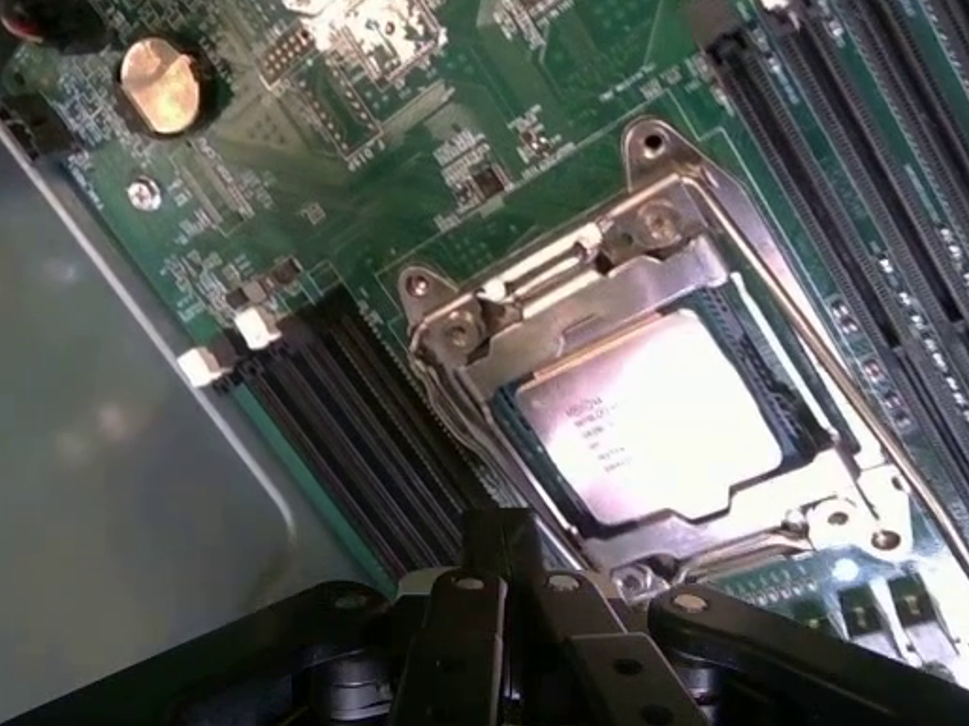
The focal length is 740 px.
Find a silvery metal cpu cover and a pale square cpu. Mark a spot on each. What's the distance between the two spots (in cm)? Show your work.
Silvery metal cpu cover: pixel (484, 318), depth ≈ 15.4 cm
Pale square cpu: pixel (648, 422), depth ≈ 14.8 cm
Difference across the image ≈ 3.8 cm
Depth difference = 15.4 - 14.8 = 0.6 cm
Distance = √(difference across the image² + depth difference²) = √(3.8² + 0.6²) = 3.8 cm
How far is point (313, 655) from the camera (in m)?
0.094
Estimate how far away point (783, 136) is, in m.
0.126
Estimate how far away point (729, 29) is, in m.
0.110
